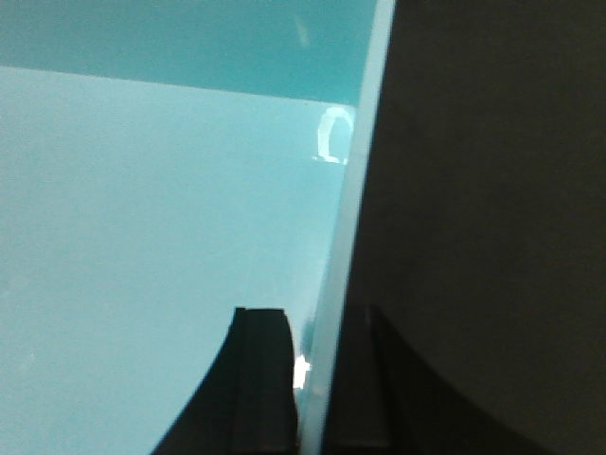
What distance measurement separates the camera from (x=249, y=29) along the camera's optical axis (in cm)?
19.8

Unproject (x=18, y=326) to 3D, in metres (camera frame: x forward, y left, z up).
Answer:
(0.210, 0.126, -0.050)

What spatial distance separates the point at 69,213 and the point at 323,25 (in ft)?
0.442

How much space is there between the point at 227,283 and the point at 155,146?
7.0 cm

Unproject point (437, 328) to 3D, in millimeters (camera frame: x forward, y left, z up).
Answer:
(420, -121, -102)

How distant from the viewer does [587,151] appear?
1.610ft

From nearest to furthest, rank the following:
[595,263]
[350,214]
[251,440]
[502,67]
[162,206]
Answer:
[251,440] → [350,214] → [162,206] → [595,263] → [502,67]

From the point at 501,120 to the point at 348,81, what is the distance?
0.360 meters

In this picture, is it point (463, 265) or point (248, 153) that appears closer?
point (248, 153)

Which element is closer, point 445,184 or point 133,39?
point 133,39

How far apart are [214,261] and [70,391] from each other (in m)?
0.084

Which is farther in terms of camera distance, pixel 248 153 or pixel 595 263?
pixel 595 263

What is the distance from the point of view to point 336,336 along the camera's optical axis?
9.7 centimetres

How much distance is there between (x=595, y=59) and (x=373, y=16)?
0.488 meters

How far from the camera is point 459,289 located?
1.433 feet

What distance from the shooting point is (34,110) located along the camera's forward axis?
0.227 metres

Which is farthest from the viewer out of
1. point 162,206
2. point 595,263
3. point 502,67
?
point 502,67

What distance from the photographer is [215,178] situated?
0.204m

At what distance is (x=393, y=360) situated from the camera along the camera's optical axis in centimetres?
8.9

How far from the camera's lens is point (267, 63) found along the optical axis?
215 mm

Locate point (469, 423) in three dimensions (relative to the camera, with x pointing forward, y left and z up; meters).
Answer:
(0.071, -0.025, -0.032)

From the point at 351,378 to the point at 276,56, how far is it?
0.525 ft

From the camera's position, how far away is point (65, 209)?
0.208m
